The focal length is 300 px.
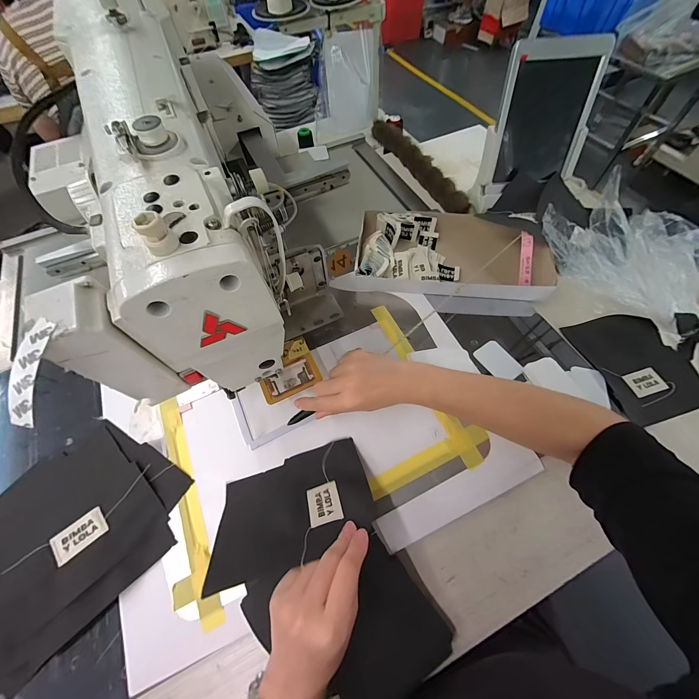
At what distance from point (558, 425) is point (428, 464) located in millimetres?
150

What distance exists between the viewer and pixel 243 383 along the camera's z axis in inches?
13.52

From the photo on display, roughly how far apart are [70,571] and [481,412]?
18.74 inches

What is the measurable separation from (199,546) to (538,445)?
39.3 cm

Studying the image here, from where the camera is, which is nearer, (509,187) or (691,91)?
(509,187)

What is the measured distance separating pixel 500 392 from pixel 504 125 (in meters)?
0.455

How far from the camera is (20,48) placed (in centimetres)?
86.4

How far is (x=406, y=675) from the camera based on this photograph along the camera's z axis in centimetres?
29.4

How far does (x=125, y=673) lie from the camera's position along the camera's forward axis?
0.297 meters

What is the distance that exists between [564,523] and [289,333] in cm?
41.9

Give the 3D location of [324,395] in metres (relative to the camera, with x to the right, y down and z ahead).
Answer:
(-0.028, 0.052, 0.342)

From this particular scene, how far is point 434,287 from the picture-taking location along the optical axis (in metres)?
0.491

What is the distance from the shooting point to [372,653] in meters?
0.296

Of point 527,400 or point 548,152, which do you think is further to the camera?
point 548,152

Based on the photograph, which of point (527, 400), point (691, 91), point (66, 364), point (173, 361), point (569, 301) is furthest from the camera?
point (691, 91)

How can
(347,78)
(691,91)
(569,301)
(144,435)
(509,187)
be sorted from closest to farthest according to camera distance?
1. (144,435)
2. (569,301)
3. (509,187)
4. (347,78)
5. (691,91)

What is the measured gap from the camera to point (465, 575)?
34.3 cm

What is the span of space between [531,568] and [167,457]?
1.511ft

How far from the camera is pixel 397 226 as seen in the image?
525mm

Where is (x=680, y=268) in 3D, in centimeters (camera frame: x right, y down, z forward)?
(45.3, -11.1, 41.3)

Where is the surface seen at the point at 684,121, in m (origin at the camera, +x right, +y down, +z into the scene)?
(1.894, -1.288, 1.708)

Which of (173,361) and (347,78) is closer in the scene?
(173,361)

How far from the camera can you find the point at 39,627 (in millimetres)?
304
